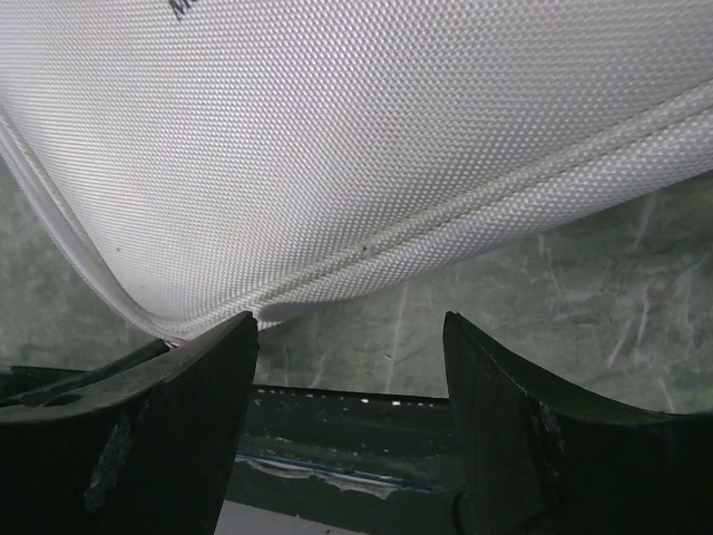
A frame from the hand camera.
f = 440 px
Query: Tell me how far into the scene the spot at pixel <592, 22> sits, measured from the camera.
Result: roughly 3.8 inches
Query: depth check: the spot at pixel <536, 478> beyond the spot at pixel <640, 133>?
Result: no
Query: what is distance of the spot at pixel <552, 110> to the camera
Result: roughly 4.1 inches
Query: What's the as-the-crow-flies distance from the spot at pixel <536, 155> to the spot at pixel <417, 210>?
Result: roughly 1.3 inches
